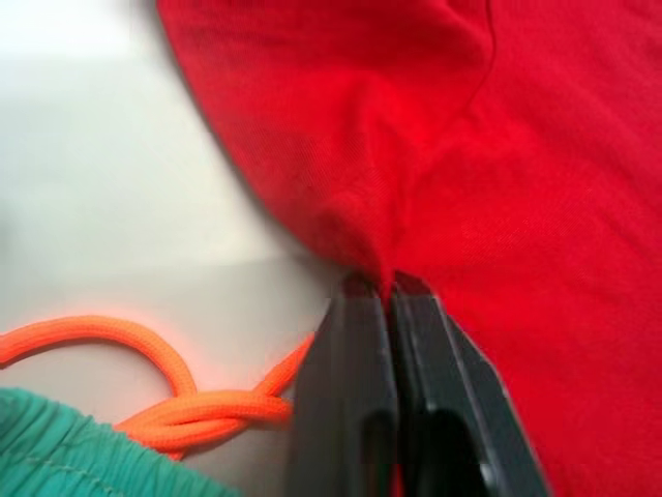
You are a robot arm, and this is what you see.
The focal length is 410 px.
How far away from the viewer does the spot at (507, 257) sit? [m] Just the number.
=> 0.108
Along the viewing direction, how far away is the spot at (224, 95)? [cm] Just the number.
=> 10.8
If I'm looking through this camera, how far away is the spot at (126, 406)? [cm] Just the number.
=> 8.4
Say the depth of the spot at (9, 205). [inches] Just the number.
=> 3.6
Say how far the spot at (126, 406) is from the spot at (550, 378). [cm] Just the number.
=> 9.7
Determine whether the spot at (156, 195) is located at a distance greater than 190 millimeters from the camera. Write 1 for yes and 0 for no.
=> 0
